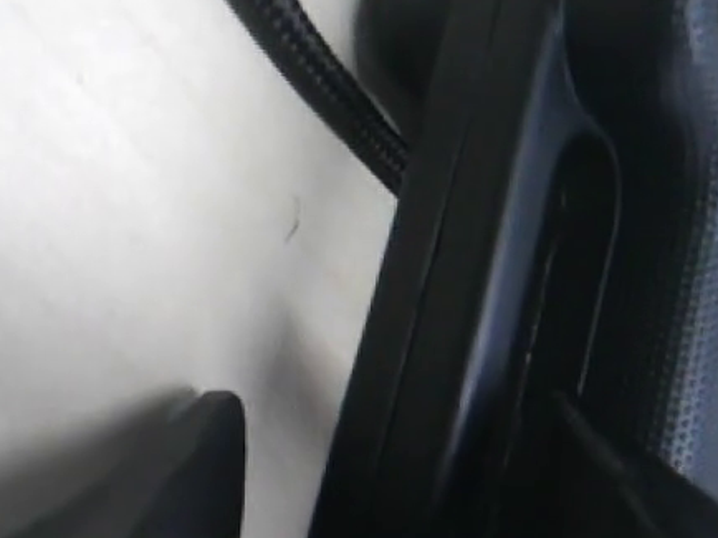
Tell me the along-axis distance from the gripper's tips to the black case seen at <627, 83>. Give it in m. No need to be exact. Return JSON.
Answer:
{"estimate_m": 0.02}
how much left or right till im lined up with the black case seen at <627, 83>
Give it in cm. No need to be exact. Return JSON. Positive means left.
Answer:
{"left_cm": -4}
